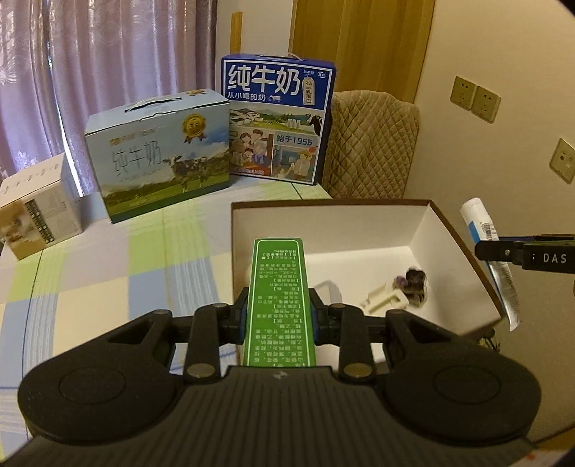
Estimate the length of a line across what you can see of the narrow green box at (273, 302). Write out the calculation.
Actual size ≈ 2.8 cm
Edge pixels: (248, 302), (309, 302)
Size in pixels = 309 - 248 = 61 px
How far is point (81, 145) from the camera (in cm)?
107.8
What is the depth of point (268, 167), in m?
0.606
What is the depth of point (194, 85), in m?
1.175
